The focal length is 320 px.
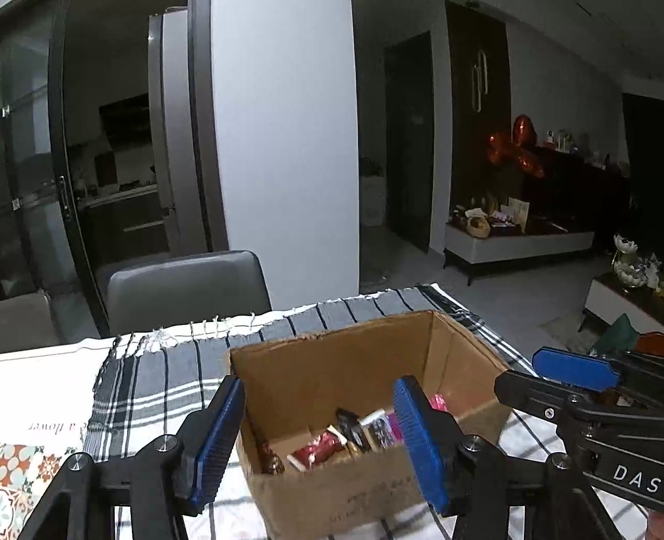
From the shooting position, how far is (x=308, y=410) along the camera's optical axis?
33.9 centimetres

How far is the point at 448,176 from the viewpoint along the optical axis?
2.43 meters

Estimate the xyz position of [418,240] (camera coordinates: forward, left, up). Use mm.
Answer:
(3074, -850, 300)

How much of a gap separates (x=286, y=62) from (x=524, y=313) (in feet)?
6.78

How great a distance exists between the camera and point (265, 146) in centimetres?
121.5

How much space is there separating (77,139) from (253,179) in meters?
2.91

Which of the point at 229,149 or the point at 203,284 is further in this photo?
the point at 229,149

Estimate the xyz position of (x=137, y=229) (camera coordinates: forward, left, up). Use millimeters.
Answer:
(2844, 1987, 461)

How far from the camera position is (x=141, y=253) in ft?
9.59

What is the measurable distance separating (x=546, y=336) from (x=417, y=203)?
1.76 meters

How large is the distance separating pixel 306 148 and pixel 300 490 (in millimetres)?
1279

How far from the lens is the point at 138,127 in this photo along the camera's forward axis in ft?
8.96

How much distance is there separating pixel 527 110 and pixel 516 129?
1.030ft

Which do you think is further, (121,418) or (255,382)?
(121,418)

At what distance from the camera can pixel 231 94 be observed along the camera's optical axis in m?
1.09

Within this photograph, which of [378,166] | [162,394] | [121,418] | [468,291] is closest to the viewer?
[121,418]

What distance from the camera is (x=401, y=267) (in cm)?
262.9

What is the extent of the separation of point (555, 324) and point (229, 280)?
210.5 cm

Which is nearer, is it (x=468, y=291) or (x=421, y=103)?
(x=468, y=291)

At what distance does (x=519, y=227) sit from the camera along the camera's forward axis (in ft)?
7.71

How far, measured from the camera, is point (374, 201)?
3.57m

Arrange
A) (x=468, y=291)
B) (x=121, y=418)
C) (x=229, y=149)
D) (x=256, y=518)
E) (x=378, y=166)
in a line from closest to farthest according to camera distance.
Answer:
(x=256, y=518)
(x=121, y=418)
(x=229, y=149)
(x=468, y=291)
(x=378, y=166)

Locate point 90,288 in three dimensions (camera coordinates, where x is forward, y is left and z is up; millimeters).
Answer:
(1258, 1197, -60)
